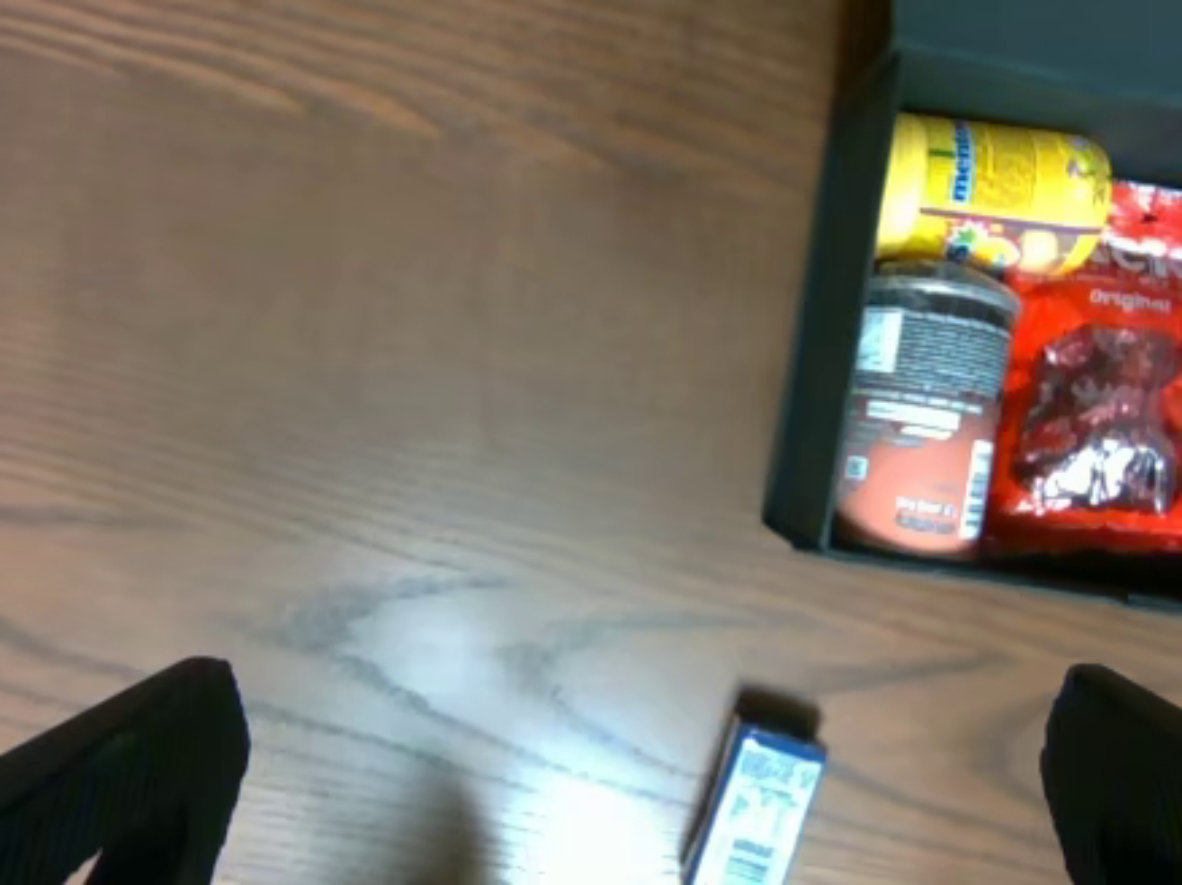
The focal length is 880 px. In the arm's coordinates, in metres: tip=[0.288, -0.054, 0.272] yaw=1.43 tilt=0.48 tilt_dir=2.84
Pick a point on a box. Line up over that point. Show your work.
Box: pixel (1167, 33)
Spot straight below the gripper: (579, 487)
Offset right in the image ≈ 0.207 m
Offset up in the image ≈ 0.172 m
Image right, in the arm's axes = (cos(yaw), sin(yaw)) = (cos(1.43), sin(1.43)) = (0.140, 0.990)
Image up, in the arm's axes = (-sin(yaw), cos(yaw)) = (-0.990, 0.140)
Move = offset right × image right + offset up × image up = 0.207 × (0.140, 0.990) + 0.172 × (-0.990, 0.140) = (-0.141, 0.229) m
Goal = tip + move = (0.288, -0.054) + (-0.141, 0.229) = (0.147, 0.175) m
Distance to move = √((-0.141)² + 0.229²) = 0.269 m
Lined up before moving (within 0.02 m)? 0.269 ≥ 0.02, so no
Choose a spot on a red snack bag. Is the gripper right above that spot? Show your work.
Red snack bag: pixel (1102, 484)
Spot straight below the gripper: (579, 487)
Offset right in the image ≈ 0.205 m
Offset up in the image ≈ 0.006 m
Image right, in the arm's axes = (cos(yaw), sin(yaw)) = (cos(1.43), sin(1.43)) = (0.140, 0.990)
Image up, in the arm's axes = (-sin(yaw), cos(yaw)) = (-0.990, 0.140)
Move = offset right × image right + offset up × image up = 0.205 × (0.140, 0.990) + 0.006 × (-0.990, 0.140) = (0.023, 0.204) m
Goal = tip + move = (0.288, -0.054) + (0.023, 0.204) = (0.311, 0.150) m
Distance to move = √(0.023² + 0.204²) = 0.205 m
Lined up (within 0.02 m)? 0.205 ≥ 0.02, so no
